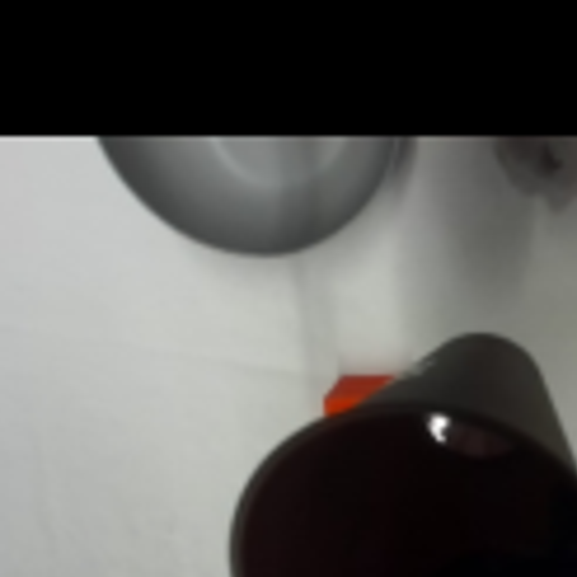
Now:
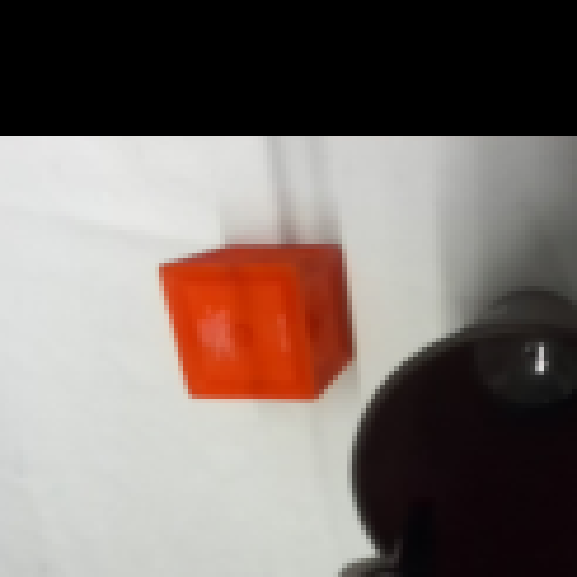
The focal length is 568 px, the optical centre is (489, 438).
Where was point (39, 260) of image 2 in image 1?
[211, 388]
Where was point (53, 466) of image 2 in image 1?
[196, 523]
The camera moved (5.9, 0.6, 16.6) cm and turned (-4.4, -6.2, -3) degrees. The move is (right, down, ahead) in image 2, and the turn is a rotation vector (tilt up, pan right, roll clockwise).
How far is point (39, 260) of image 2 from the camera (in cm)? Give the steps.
Match in image 1: (211, 388)
Lens distortion: small
Without the rotation = (211, 388) rotated by (4.4, 6.2, 3) degrees = (285, 334)
Disparity in x = 285 - 39 = 246 px
Pixels from centre = 285 - 489 = -204 px
Depth = (focal length × move right - pixels from centre × move ahead) / disparity = (568 × 5.9 - (-204) × 16.6) / 246 = (3351.2 - (-3386.4)) / 246 = 6737.6 / 246 = 27.4 cm
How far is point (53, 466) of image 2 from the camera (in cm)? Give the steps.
Match in image 1: (196, 523)
Lens distortion: small
Without the rotation = (196, 523) rotated by (4.4, 6.2, 3) degrees = (269, 463)
Disparity in x = 269 - 53 = 216 px
Pixels from centre = 269 - 489 = -220 px
Depth = (focal length × move right - pixels from centre × move ahead) / disparity = (568 × 5.9 - (-220) × 16.6) / 216 = (3351.2 - (-3652)) / 216 = 7003.2 / 216 = 32.4 cm
